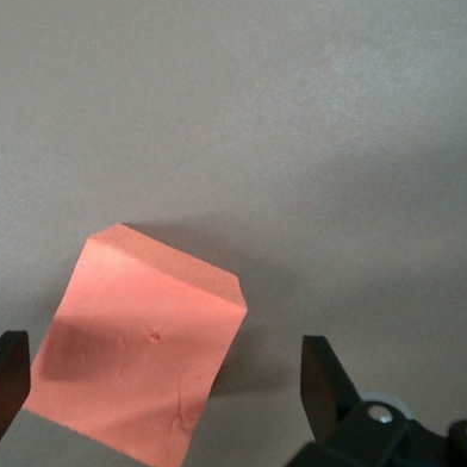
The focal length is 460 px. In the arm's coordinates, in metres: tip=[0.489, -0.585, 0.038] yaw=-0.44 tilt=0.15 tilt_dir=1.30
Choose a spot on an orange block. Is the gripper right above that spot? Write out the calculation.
Orange block: pixel (148, 319)
Going straight down, the gripper lands at: (166, 361)
Error right in the picture: about -0.003 m
Error up in the picture: about 0.018 m
Picture right, in the arm's axes = (cos(yaw), sin(yaw)) = (cos(-0.44), sin(-0.44)) = (0.905, -0.426)
Picture up, in the arm's axes = (-sin(yaw), cos(yaw)) = (0.426, 0.905)
Move = error right * picture right + error up * picture up = -0.003 * (0.905, -0.426) + 0.018 * (0.426, 0.905) = (0.005, 0.018) m
Goal = tip + move = (0.489, -0.585) + (0.005, 0.018) = (0.494, -0.567) m
Length of the move = sqrt(0.005^2 + 0.018^2) = 0.019 m
Lined up (within 0.02 m)? 0.019 < 0.02, so yes
